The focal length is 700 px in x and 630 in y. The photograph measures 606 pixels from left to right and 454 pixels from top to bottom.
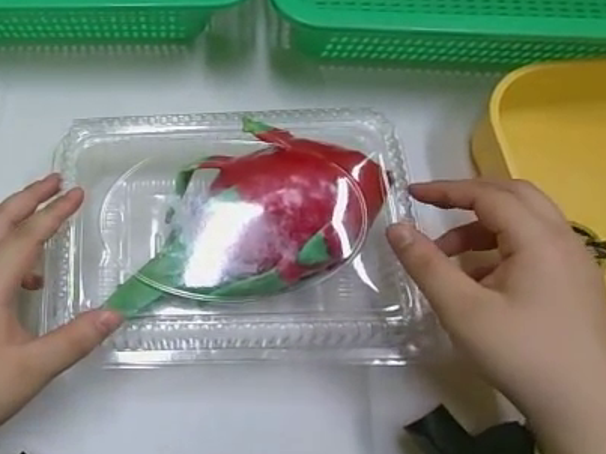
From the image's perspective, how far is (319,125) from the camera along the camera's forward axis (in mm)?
444

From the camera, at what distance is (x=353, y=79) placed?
57.2 centimetres

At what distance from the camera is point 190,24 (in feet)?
1.729

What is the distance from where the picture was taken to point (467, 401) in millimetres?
500

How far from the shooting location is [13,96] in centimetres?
51.2

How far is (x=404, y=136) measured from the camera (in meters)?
0.560

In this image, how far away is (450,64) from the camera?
1.913ft

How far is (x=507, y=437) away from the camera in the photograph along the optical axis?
1.423 feet

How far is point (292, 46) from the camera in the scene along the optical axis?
1.859 feet
